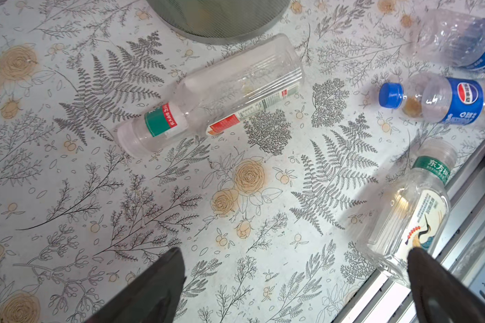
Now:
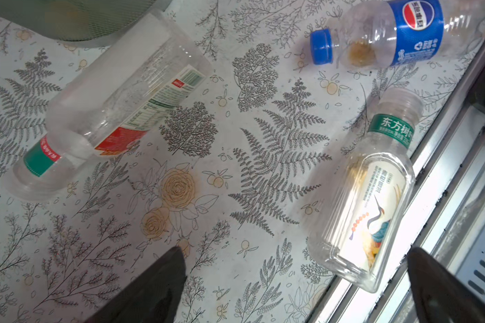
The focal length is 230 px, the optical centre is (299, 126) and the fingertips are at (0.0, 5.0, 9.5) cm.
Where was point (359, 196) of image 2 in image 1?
[413, 213]
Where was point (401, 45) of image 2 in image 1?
[452, 111]
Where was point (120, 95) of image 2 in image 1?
[242, 90]
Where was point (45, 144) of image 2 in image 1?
[168, 111]
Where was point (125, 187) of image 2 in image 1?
[203, 164]
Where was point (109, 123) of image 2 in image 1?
[228, 109]
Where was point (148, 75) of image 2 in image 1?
[270, 80]
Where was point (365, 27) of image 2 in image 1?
[416, 88]
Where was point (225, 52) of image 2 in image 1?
[308, 77]
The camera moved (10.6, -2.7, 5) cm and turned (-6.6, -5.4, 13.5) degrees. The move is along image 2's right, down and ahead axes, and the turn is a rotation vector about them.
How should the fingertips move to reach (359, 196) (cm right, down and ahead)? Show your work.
Match in image 1: (413, 213)
Lens distortion: small
Corrected for the turn = (413, 213) rotated by (6.6, 5.4, -13.5) degrees = (452, 156)
Disparity in x = 452 − 359 = 93 px
Pixels from centre = 452 − 299 = 153 px
Depth = (focal length × move right − pixels from centre × move ahead) / disparity = (230 × 10.6 − 153 × 5) / 93 = (2438 − 765) / 93 = 1673 / 93 = 18.0 cm
Right of the camera ≈ 4.7 cm
Down from the camera ≈ 5.2 cm
Offset = (right, down, depth) − fingertips = (4.7, 5.2, 18.0) − (0.0, 5.0, 9.5) = (4.7, 0.2, 8.5) cm
If I closed now, would that point be between the fingertips? no
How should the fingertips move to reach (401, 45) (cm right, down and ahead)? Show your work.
Match in image 1: (452, 111)
Lens distortion: small
Corrected for the turn = (452, 111) rotated by (6.6, 5.4, -13.5) degrees = (478, 40)
Disparity in x = 478 − 401 = 77 px
Pixels from centre = 478 − 299 = 179 px
Depth = (focal length × move right − pixels from centre × move ahead) / disparity = (230 × 10.6 − 179 × 5) / 77 = (2438 − 895) / 77 = 1543 / 77 = 20.0 cm
Right of the camera ≈ 8.9 cm
Down from the camera ≈ -6.6 cm
Offset = (right, down, depth) − fingertips = (8.9, -6.6, 20.0) − (0.0, 5.0, 9.5) = (8.9, -11.6, 10.5) cm
If I closed now, would that point be between the fingertips? no
